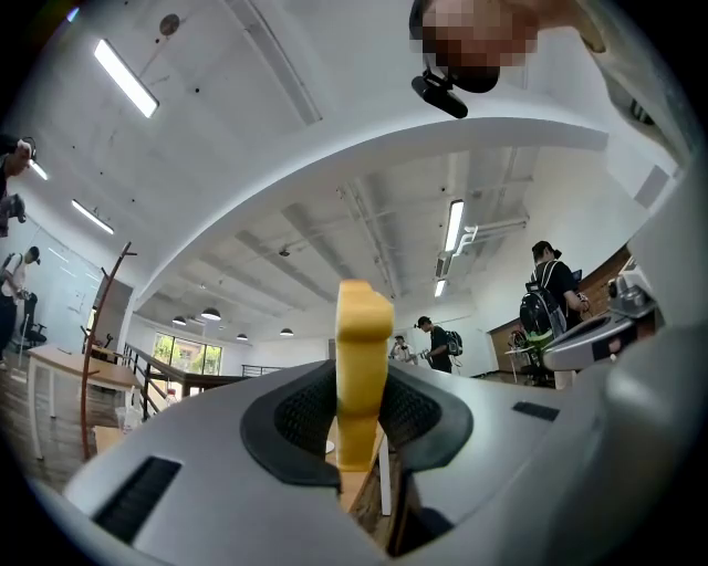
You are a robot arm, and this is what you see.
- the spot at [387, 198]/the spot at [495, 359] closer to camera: the spot at [387, 198]
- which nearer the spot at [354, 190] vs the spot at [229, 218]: the spot at [229, 218]
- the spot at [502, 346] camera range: 3.96 m
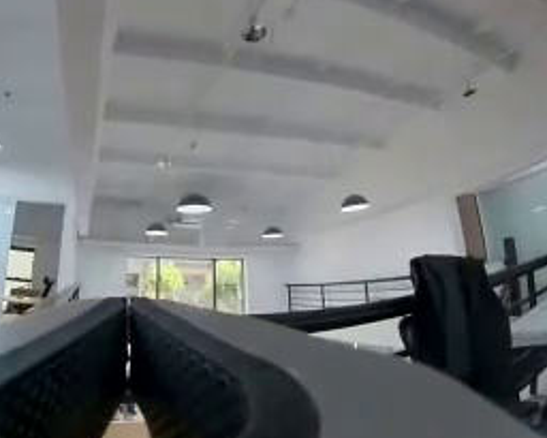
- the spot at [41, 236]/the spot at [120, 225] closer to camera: the spot at [41, 236]
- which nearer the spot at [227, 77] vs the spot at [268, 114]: the spot at [227, 77]
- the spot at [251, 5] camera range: 2.90 m
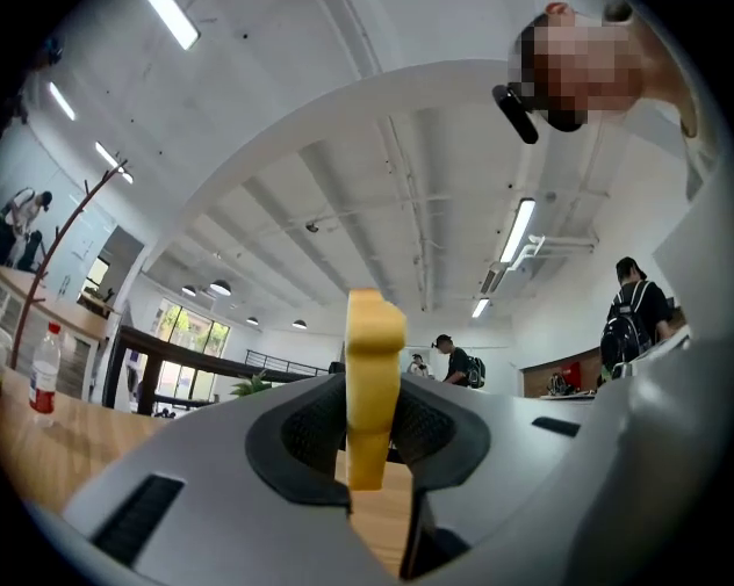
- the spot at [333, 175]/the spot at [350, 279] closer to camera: the spot at [333, 175]
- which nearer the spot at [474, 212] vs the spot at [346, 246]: the spot at [474, 212]
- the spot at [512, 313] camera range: 4.69 m
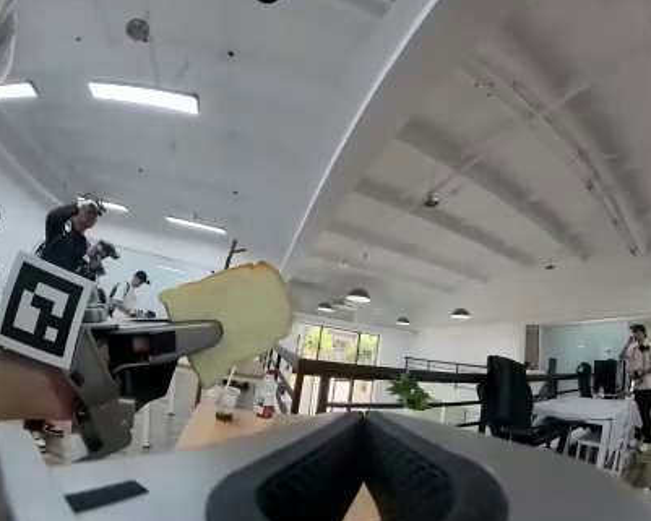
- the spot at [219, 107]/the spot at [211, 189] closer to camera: the spot at [219, 107]
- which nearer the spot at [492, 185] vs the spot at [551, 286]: the spot at [492, 185]
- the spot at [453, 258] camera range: 5.83 m
